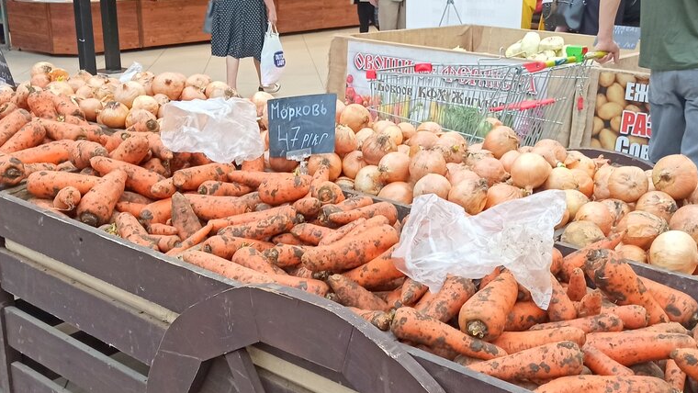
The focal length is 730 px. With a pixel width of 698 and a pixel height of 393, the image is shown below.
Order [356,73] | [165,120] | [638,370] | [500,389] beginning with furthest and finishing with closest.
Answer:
[356,73] → [165,120] → [638,370] → [500,389]

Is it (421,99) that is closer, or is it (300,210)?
(300,210)

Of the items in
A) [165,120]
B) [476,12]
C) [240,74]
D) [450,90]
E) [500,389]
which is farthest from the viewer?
[240,74]

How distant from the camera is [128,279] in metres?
1.70

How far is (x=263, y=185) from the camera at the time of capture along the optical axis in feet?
6.83

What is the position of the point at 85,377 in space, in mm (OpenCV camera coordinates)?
(-690, 476, 1906)

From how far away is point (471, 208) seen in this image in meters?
1.97

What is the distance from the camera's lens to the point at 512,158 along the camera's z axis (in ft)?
7.63

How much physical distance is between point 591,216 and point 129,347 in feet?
4.04

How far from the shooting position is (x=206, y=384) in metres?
1.57

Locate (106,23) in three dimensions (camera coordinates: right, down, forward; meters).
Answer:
(-2.83, -2.02, 8.63)

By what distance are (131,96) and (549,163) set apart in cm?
173

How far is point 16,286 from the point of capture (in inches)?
81.3

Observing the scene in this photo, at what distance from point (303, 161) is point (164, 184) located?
1.51 ft

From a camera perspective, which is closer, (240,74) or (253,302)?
(253,302)

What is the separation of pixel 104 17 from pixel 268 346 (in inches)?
315

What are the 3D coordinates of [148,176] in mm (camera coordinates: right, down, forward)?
(-600, -58, 2193)

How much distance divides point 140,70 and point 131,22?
7.68 metres

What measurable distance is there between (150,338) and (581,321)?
3.13 ft

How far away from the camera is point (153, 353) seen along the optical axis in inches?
66.4

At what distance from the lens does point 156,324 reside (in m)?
1.67

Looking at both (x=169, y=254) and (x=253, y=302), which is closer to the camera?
(x=253, y=302)

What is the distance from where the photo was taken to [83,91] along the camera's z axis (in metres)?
3.21
